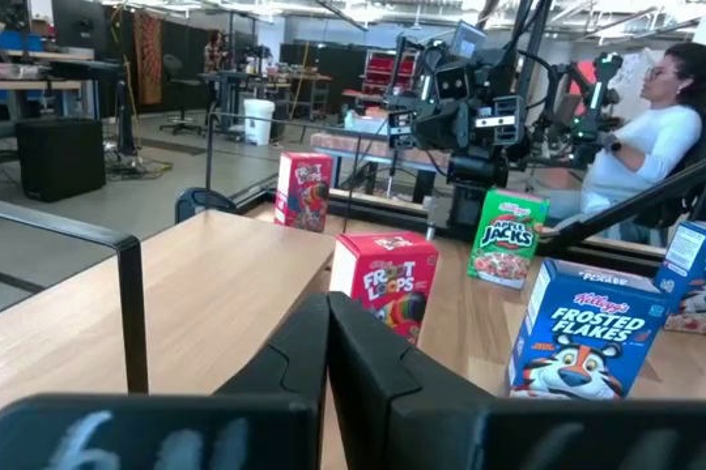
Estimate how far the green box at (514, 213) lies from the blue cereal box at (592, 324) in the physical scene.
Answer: 26.3 cm
